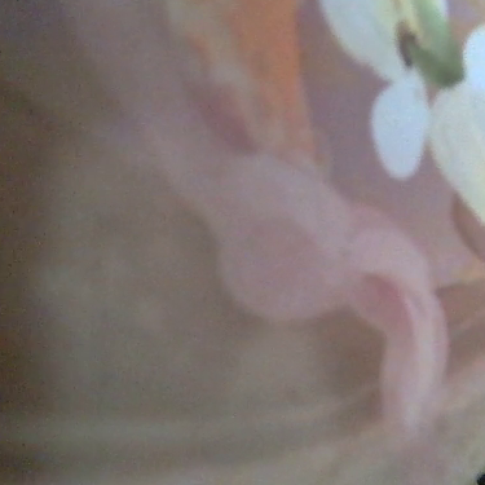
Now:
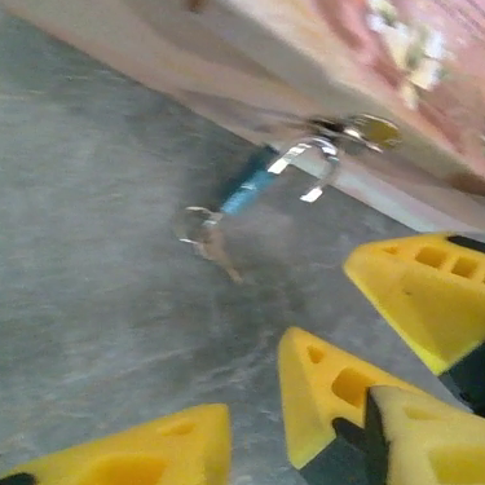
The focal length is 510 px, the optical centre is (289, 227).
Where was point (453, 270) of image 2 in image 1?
out of view
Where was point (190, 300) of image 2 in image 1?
out of view
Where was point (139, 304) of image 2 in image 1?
out of view
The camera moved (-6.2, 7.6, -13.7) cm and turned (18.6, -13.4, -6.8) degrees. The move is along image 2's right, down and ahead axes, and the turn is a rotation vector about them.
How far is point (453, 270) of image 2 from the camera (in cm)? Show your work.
In image 1: out of view, so can't triangulate
Estimated depth ≈ 18.6 cm
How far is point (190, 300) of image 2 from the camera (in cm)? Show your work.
In image 1: out of view, so can't triangulate
Estimated depth ≈ 21.1 cm
